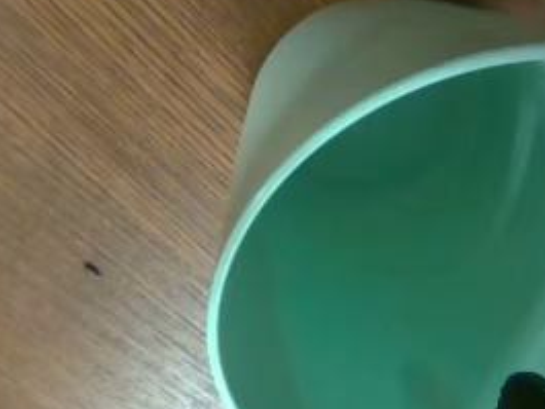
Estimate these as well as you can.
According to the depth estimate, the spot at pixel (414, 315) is 14.4 cm from the camera.
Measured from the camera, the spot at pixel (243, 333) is 10.9 cm away.
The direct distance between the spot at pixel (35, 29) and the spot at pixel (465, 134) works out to 10.6 cm.
